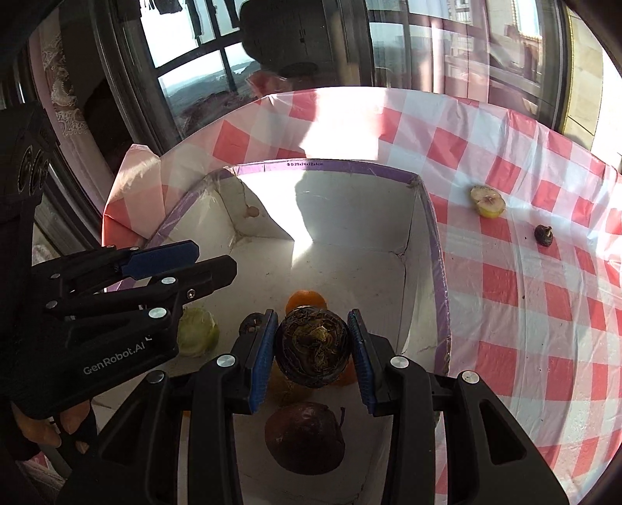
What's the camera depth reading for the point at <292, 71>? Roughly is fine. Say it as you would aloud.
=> Forty-five centimetres.
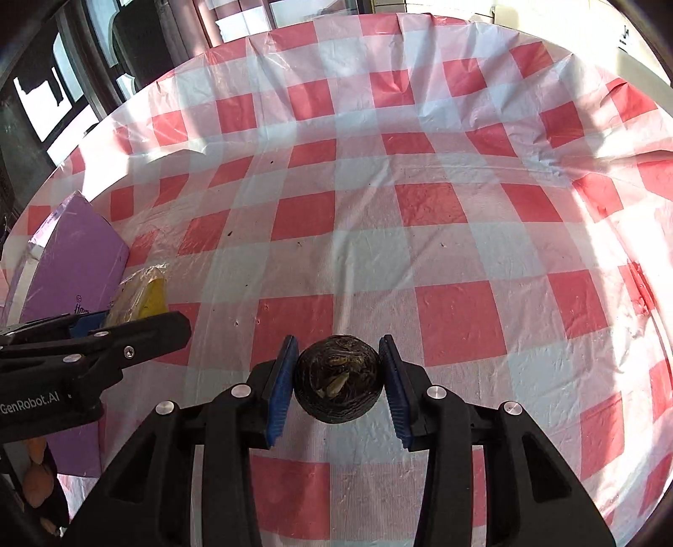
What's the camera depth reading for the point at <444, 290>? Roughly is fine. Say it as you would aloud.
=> Seventeen centimetres.
